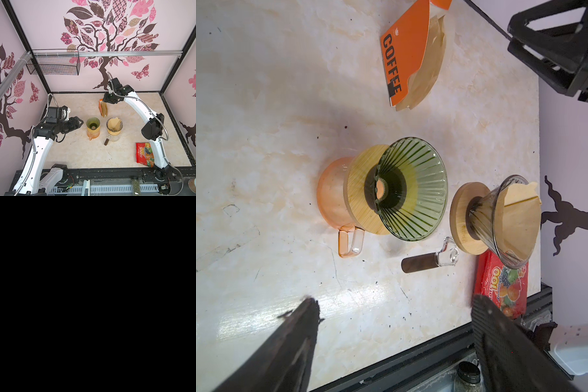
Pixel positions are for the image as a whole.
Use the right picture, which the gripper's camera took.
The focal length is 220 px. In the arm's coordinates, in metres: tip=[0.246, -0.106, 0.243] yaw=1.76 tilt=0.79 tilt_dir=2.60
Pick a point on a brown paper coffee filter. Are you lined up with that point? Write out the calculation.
Brown paper coffee filter: at (518, 221)
Where the gripper would land if lowered straight down: (291, 242)
Gap right in the image: about 0.256 m
Gap up in the image: about 0.025 m
Image right, in the arm's axes = (cos(yaw), sin(yaw)) = (cos(1.76), sin(1.76)) = (-0.188, 0.982)
Image up, in the arm's axes = (-sin(yaw), cos(yaw)) = (-0.982, -0.188)
Move = gap right * image right + gap up * image up = 0.256 * (-0.188, 0.982) + 0.025 * (-0.982, -0.188) = (-0.073, 0.247) m
New position = tip + move = (0.246, -0.106) + (-0.073, 0.247) = (0.173, 0.141) m
Length of the move = sqrt((-0.073)^2 + 0.247^2) = 0.258 m
Lined up (within 0.02 m)? 0.258 >= 0.02, so no
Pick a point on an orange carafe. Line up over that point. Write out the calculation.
Orange carafe: at (330, 196)
Where the gripper would land if lowered straight down: (291, 242)
Gap right in the image: about 0.042 m
Gap up in the image: about 0.057 m
Image right, in the arm's axes = (cos(yaw), sin(yaw)) = (cos(1.76), sin(1.76)) = (-0.188, 0.982)
Image up, in the arm's axes = (-sin(yaw), cos(yaw)) = (-0.982, -0.188)
Move = gap right * image right + gap up * image up = 0.042 * (-0.188, 0.982) + 0.057 * (-0.982, -0.188) = (-0.064, 0.031) m
New position = tip + move = (0.246, -0.106) + (-0.064, 0.031) = (0.182, -0.075) m
Length of the move = sqrt((-0.064)^2 + 0.031^2) = 0.071 m
Lined up before the move (within 0.02 m)? 0.071 >= 0.02, so no
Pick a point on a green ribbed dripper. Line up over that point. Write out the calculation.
Green ribbed dripper: at (411, 193)
Where the gripper would land if lowered straight down: (291, 242)
Gap right in the image: about 0.114 m
Gap up in the image: about 0.060 m
Image right, in the arm's axes = (cos(yaw), sin(yaw)) = (cos(1.76), sin(1.76)) = (-0.188, 0.982)
Image up, in the arm's axes = (-sin(yaw), cos(yaw)) = (-0.982, -0.188)
Move = gap right * image right + gap up * image up = 0.114 * (-0.188, 0.982) + 0.060 * (-0.982, -0.188) = (-0.080, 0.101) m
New position = tip + move = (0.246, -0.106) + (-0.080, 0.101) = (0.166, -0.005) m
Length of the move = sqrt((-0.080)^2 + 0.101^2) = 0.129 m
Lined up before the move (within 0.02 m)? 0.129 >= 0.02, so no
